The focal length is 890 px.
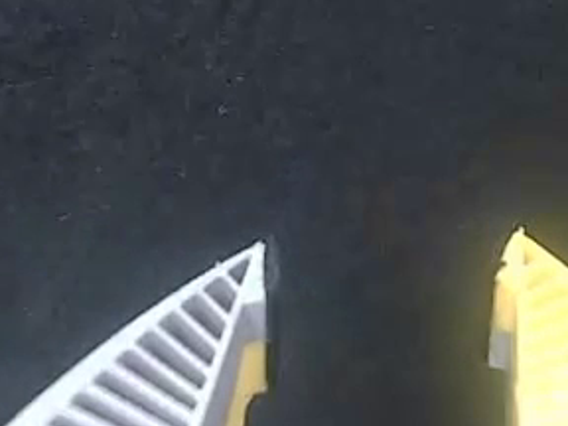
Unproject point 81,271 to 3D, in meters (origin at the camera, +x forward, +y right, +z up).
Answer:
(0.196, -0.042, -0.012)

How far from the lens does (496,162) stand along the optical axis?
217mm

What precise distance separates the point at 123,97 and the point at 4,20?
0.100 ft

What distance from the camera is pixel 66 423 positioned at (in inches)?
3.66

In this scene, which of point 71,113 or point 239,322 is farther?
point 71,113

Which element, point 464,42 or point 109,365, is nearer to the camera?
point 109,365

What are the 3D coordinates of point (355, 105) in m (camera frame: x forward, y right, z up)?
(0.214, 0.017, 0.026)

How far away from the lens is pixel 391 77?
0.217 meters

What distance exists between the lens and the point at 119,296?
196 mm

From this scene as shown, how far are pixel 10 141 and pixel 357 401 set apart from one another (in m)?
0.094

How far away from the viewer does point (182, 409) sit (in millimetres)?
96

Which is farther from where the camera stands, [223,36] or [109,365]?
[223,36]

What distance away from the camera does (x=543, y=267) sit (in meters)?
0.122

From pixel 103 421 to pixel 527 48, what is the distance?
0.546 feet

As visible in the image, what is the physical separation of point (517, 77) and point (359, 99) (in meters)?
0.043

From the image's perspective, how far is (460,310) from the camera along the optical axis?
20.8 cm

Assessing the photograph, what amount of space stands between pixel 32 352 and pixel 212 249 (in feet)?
0.135

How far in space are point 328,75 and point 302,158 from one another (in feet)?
0.072

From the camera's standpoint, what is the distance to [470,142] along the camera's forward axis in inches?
8.53

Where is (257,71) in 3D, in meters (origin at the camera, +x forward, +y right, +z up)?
(0.211, -0.006, 0.033)

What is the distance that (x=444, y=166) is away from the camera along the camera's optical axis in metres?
0.214
